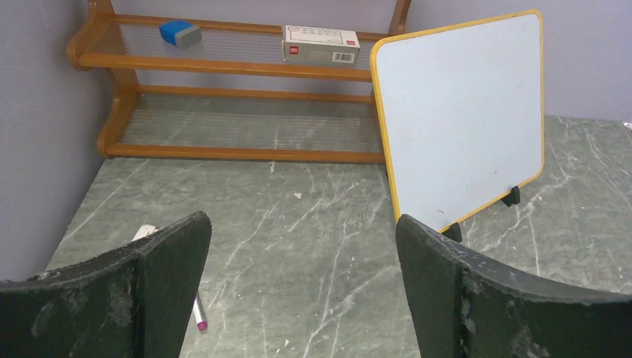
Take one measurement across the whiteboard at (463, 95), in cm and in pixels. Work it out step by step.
Actual size ≈ 27.8 cm
Edge pixels: (452, 26), (483, 207)
Size in pixels = √((483 − 452)² + (207 − 26)²) = 184 px
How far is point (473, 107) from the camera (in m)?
0.463
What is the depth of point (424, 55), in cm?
40.3
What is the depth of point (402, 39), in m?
0.383
